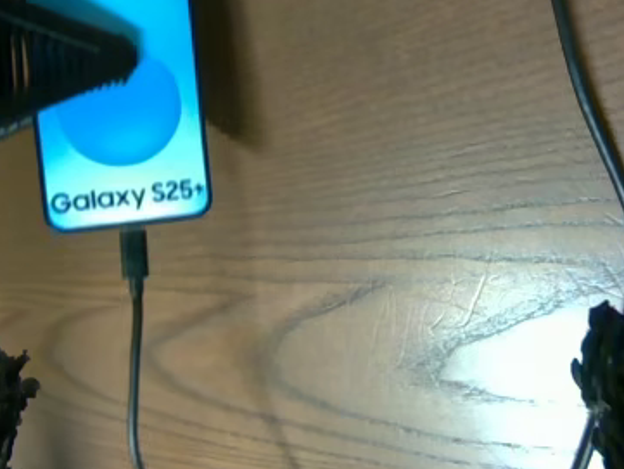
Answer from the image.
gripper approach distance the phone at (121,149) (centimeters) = 16.1
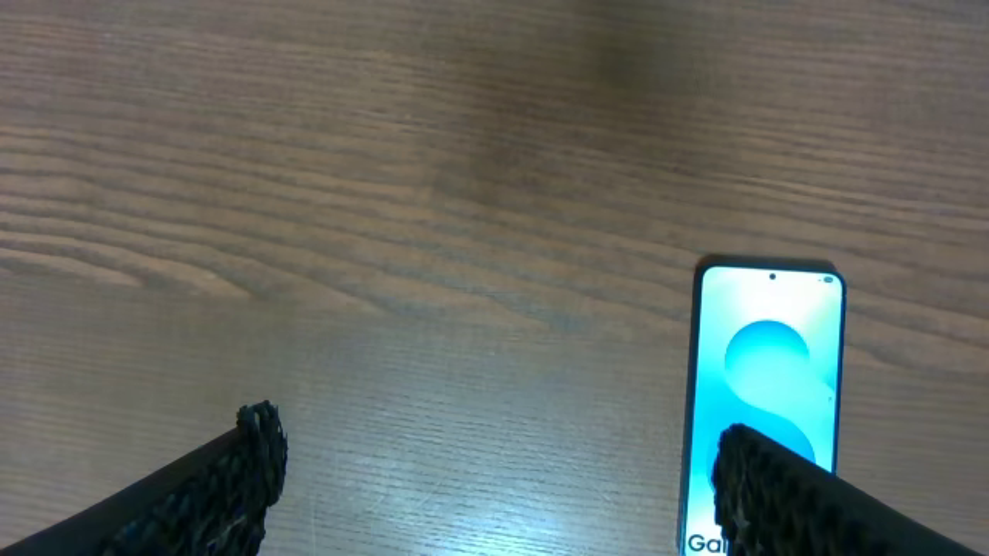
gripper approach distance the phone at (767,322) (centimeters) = 15.1
